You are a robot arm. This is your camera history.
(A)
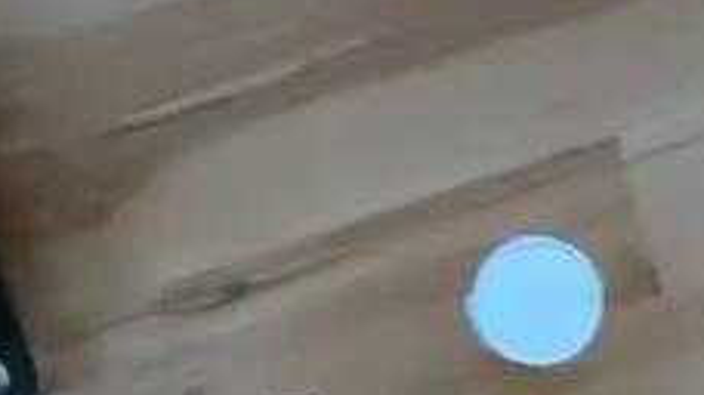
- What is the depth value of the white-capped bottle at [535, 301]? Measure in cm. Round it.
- 20 centimeters.
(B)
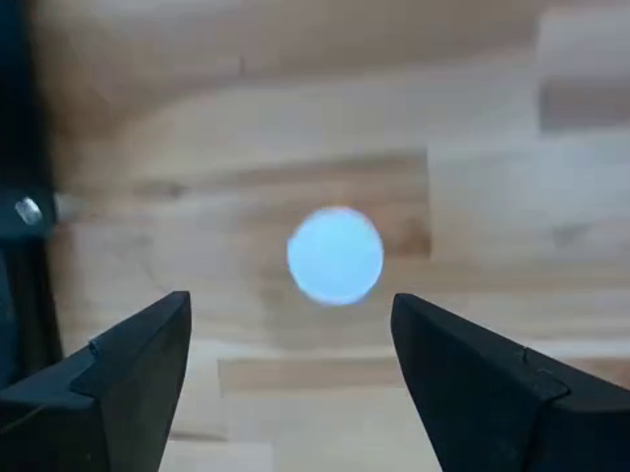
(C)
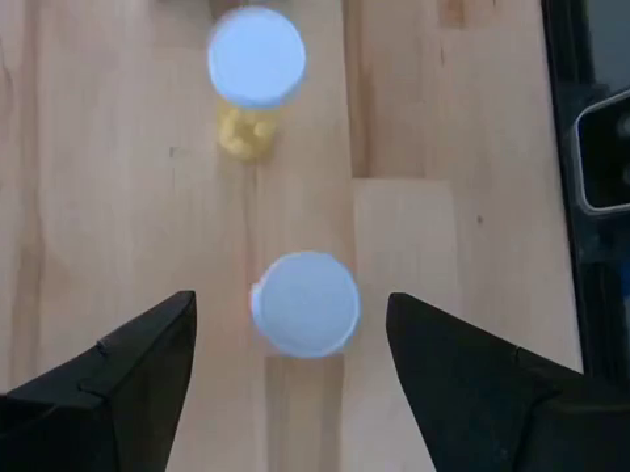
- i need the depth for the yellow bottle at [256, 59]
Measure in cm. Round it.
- I'd say 11 centimeters.
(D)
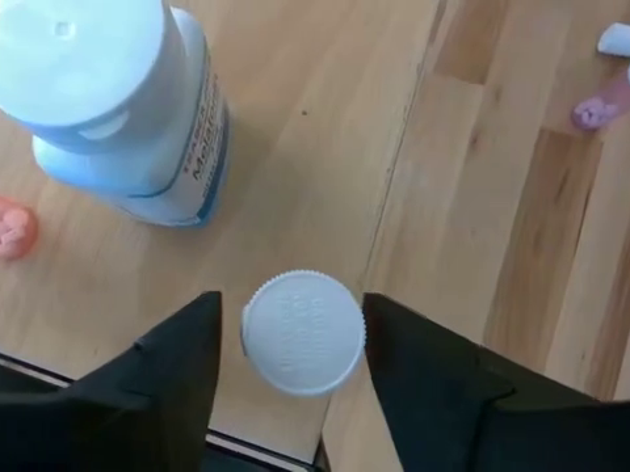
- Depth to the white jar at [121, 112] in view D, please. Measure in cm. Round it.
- It's roughly 8 centimeters from the lens.
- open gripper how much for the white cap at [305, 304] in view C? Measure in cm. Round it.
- Around 3 centimeters across.
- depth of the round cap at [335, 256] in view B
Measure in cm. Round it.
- 12 centimeters, roughly.
